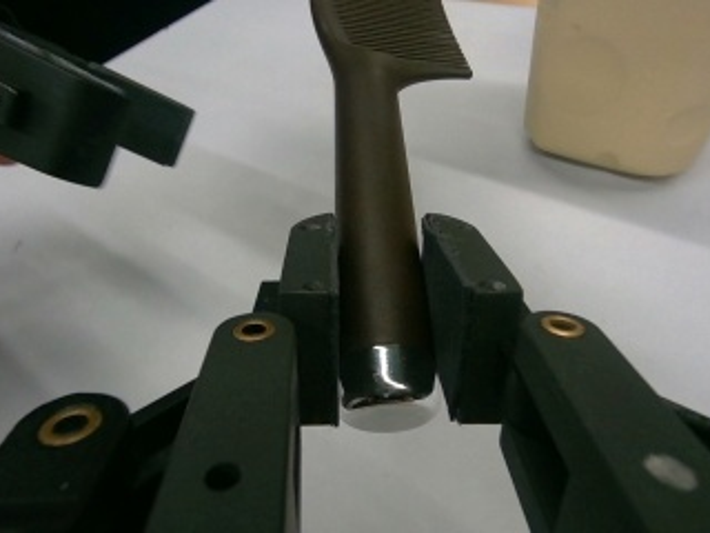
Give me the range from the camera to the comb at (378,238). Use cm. 9.2 centimetres
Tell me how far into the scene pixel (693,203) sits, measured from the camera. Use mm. 223 millimetres
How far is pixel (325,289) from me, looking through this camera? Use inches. 2.9 inches
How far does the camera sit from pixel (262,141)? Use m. 0.304 metres
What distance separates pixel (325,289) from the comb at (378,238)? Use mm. 23 millimetres
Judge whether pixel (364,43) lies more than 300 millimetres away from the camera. no
